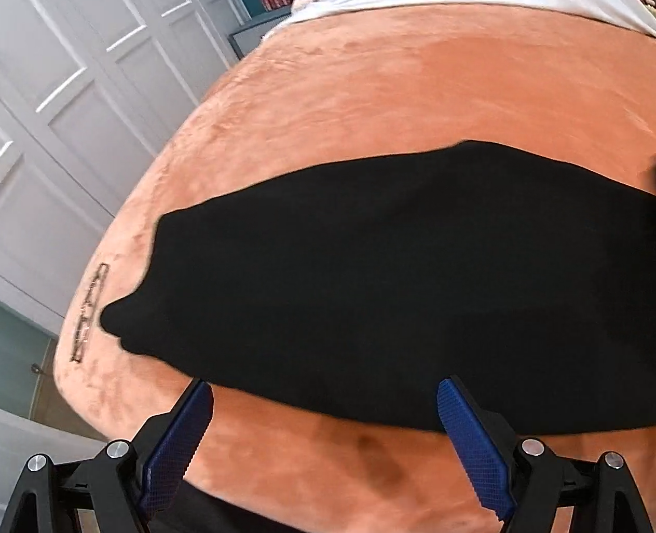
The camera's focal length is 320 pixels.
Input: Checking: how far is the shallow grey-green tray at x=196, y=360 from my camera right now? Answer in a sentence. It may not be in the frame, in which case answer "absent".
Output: absent
Input: Distance from camera to pixel x=368, y=257: does it exceed 100 millimeters? Write 1 for yes and 0 for no.
Output: 1
Input: Which lies at the greater depth: pixel x=95, y=221 or pixel x=143, y=394? Answer in a sentence.
Output: From the camera's viewpoint, the farther of pixel x=95, y=221 and pixel x=143, y=394 is pixel x=95, y=221.
